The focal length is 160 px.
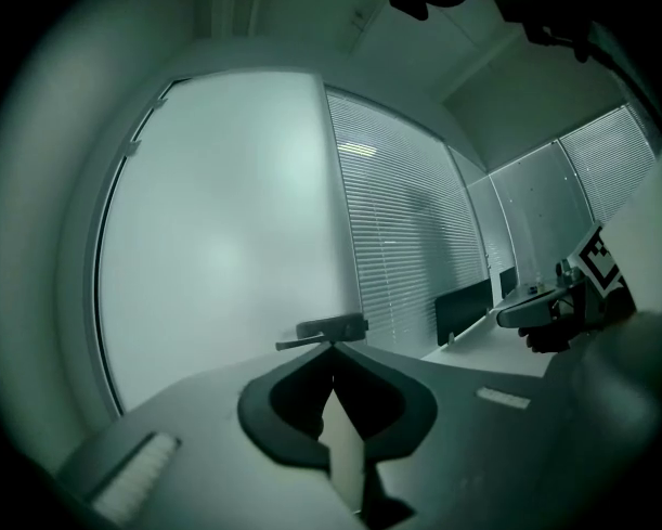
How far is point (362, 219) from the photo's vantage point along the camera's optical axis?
0.63m

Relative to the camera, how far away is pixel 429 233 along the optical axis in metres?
0.78

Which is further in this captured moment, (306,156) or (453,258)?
(453,258)

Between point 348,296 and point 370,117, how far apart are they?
42.68 inches

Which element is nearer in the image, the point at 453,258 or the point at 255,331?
the point at 255,331

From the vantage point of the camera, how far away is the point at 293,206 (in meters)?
0.53

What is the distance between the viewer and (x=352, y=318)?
393 mm

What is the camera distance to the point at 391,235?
2.204 ft

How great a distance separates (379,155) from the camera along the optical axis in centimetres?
75.1

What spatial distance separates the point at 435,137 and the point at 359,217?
4.578 feet

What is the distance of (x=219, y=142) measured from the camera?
46.7cm

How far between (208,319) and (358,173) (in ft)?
2.55

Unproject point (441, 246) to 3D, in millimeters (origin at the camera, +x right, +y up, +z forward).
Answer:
(614, 102, 804)

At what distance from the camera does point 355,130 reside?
28.57 inches

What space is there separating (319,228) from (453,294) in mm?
720

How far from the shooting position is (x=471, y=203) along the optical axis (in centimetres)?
105.6

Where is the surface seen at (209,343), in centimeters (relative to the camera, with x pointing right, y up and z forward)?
(-34.3, -22.1, 37.7)

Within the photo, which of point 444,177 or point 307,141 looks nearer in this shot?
point 307,141

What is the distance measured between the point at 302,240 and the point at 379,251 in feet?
1.00

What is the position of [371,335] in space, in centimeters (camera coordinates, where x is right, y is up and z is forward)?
(14.4, -25.5, 55.4)

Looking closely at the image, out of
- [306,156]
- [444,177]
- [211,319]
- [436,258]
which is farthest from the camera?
[444,177]

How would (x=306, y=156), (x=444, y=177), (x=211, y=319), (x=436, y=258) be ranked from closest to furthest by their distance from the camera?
(x=211, y=319) < (x=306, y=156) < (x=436, y=258) < (x=444, y=177)

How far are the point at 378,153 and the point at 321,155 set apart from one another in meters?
0.35
